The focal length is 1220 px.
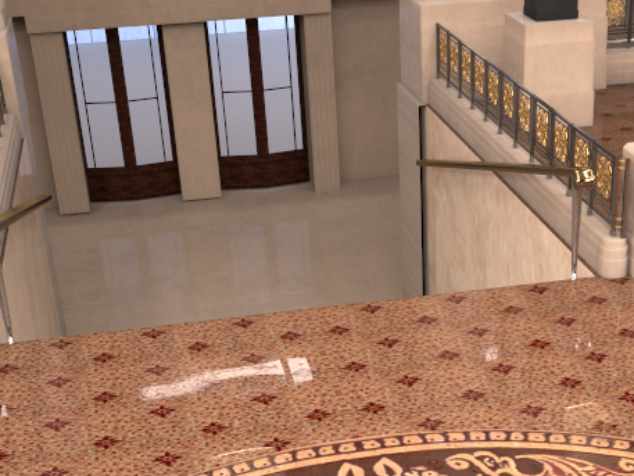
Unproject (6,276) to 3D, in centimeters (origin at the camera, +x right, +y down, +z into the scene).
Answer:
(-226, 30, 919)

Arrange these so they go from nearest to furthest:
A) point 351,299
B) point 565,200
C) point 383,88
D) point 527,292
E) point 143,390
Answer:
point 143,390 < point 527,292 < point 565,200 < point 351,299 < point 383,88

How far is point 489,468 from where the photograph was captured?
19.6 ft

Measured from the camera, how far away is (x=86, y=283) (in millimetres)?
16894

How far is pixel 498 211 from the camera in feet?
34.4

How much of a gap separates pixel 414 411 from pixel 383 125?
46.7ft

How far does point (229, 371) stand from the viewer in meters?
7.19

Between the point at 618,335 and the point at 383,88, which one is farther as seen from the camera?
the point at 383,88

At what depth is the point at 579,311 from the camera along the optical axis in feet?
25.3

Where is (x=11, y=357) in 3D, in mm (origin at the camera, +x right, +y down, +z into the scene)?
(-1852, 731, 7554)

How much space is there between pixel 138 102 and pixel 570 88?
374 inches

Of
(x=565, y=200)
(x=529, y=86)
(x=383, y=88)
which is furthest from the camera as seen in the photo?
(x=383, y=88)

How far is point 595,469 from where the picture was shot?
5.90m

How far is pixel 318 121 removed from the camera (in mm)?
19748

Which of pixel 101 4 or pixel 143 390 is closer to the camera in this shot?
pixel 143 390

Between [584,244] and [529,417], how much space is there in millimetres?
2378

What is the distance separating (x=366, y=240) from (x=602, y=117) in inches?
248

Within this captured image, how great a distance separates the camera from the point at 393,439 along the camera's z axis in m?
6.32

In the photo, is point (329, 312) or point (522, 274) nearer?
point (329, 312)

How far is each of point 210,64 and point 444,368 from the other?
13.3 meters

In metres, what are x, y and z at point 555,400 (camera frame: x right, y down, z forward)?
(1.31, 0.88, 6.60)

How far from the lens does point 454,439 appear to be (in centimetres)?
628

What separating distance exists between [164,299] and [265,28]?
5.32 metres
